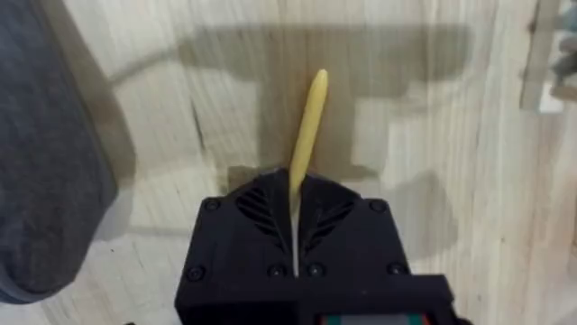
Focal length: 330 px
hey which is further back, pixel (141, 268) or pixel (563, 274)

Pixel (563, 274) is the more distant one.

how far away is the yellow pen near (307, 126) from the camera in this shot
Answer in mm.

The yellow pen near (307, 126) sits about 200 mm away.

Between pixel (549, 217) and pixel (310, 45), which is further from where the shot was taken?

Pixel (549, 217) is more distant.

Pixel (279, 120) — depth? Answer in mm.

Maybe 194 mm.

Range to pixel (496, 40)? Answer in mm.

Depth: 189 mm.

